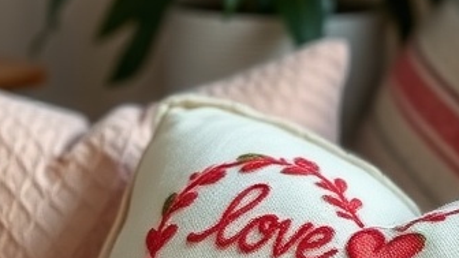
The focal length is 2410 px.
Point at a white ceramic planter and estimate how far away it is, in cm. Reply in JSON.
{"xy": [268, 40], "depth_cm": 212.1}
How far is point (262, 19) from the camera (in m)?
2.114
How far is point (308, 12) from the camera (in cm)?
206.2
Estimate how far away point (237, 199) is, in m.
1.523
